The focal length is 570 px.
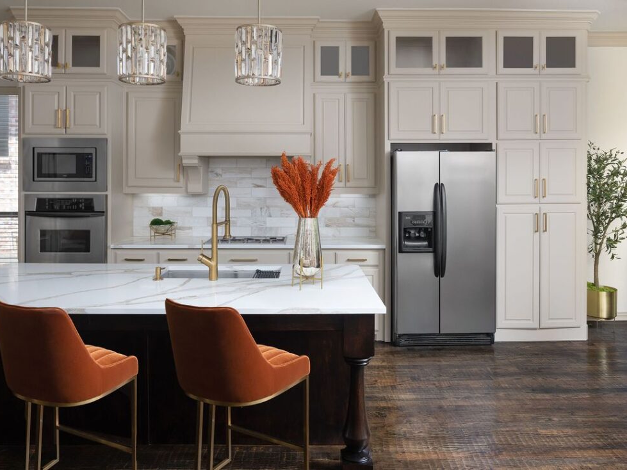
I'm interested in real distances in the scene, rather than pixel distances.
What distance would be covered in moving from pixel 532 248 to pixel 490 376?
1.38 m

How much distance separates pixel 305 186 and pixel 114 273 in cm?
122

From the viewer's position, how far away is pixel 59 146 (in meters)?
4.67

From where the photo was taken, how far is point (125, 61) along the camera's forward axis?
245 centimetres

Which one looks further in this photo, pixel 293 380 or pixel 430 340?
pixel 430 340

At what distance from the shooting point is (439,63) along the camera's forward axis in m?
4.73

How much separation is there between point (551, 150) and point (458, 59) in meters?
1.08

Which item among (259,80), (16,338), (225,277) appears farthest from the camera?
(225,277)

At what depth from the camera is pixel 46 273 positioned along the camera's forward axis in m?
3.06

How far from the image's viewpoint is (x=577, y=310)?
484 cm

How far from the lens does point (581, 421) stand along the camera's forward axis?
3080mm

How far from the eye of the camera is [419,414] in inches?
125

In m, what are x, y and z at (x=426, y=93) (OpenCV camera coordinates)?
(0.93, -1.18, 4.74)

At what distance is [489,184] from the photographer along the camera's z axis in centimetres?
462

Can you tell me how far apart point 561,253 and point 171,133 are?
3492 millimetres

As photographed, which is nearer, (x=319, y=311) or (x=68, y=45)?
(x=319, y=311)

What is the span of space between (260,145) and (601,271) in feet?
11.2

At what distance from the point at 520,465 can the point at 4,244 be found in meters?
4.80

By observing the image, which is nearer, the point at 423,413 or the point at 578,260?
the point at 423,413

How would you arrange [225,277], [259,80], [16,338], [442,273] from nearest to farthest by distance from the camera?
[16,338] → [259,80] → [225,277] → [442,273]

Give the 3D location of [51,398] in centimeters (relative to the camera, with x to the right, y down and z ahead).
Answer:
(-91, 57, 198)

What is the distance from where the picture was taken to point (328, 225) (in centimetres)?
541

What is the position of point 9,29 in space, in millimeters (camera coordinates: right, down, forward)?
(-1256, -850, 2353)
